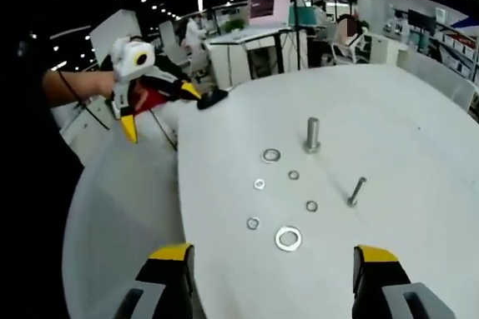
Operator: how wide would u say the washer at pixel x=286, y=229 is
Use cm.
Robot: 3.5
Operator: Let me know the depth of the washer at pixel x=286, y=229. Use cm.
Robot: 22.9
